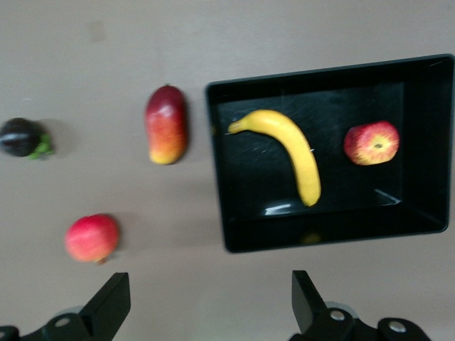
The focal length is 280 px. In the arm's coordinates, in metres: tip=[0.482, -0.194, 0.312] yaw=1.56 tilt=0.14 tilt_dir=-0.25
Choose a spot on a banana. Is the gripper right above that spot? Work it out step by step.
Banana: pixel (272, 123)
Spot straight below the gripper: (229, 168)
Offset right in the picture ≈ 0.068 m
Offset up in the picture ≈ 0.077 m
Picture right, in the arm's axes = (cos(yaw), sin(yaw)) = (cos(1.56), sin(1.56)) = (0.011, 1.000)
Picture up, in the arm's axes = (-sin(yaw), cos(yaw)) = (-1.000, 0.011)
Move = offset right * picture right + offset up * picture up = 0.068 * (0.011, 1.000) + 0.077 * (-1.000, 0.011) = (-0.076, 0.069) m
New position = tip + move = (0.482, -0.194) + (-0.076, 0.069) = (0.406, -0.125) m
Length of the move = sqrt((-0.076)^2 + 0.069^2) = 0.103 m
Lined up (within 0.02 m)? 0.103 >= 0.02, so no
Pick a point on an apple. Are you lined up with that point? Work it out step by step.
Apple: pixel (372, 143)
Spot straight below the gripper: (229, 168)
Offset right in the picture ≈ 0.213 m
Offset up in the picture ≈ 0.046 m
Picture right, in the arm's axes = (cos(yaw), sin(yaw)) = (cos(1.56), sin(1.56)) = (0.011, 1.000)
Picture up, in the arm's axes = (-sin(yaw), cos(yaw)) = (-1.000, 0.011)
Move = offset right * picture right + offset up * picture up = 0.213 * (0.011, 1.000) + 0.046 * (-1.000, 0.011) = (-0.044, 0.214) m
New position = tip + move = (0.482, -0.194) + (-0.044, 0.214) = (0.438, 0.020) m
Length of the move = sqrt((-0.044)^2 + 0.214^2) = 0.218 m
Lined up (within 0.02 m)? 0.218 >= 0.02, so no
